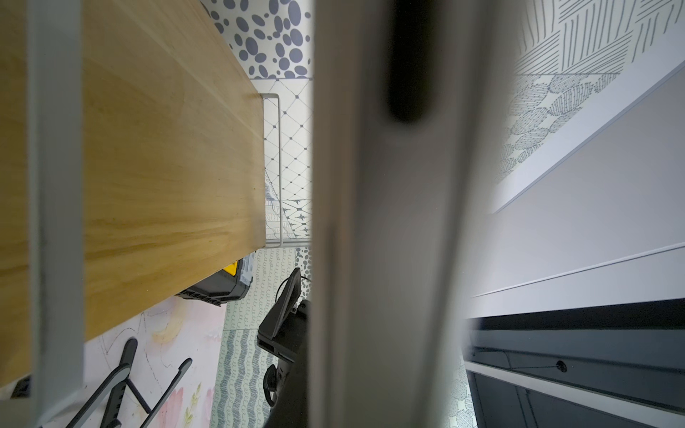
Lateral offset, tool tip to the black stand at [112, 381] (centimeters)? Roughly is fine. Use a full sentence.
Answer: Seen from the wrist camera, the black stand at [112, 381] is offset from the fingertips by 31 cm to the left.
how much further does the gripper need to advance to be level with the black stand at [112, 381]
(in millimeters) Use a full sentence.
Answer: The axial distance from the jaws to the black stand at [112, 381] is 132 mm.
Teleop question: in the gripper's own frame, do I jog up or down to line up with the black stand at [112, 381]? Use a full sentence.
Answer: For pointing at the black stand at [112, 381], the required vertical shift in the gripper's frame is down.
